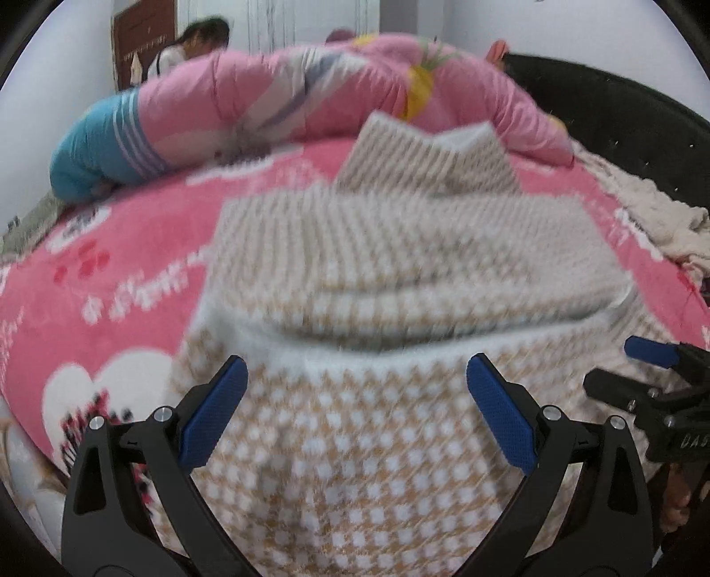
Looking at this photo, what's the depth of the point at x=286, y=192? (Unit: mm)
Maybe 274 mm.
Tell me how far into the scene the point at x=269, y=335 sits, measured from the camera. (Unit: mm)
158 mm, roughly.
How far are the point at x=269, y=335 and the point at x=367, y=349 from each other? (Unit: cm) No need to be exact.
Looks like 6 cm.
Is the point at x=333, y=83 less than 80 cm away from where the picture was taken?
Yes.
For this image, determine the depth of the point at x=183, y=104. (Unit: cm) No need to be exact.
Maybe 38 cm.
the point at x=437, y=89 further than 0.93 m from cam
No.
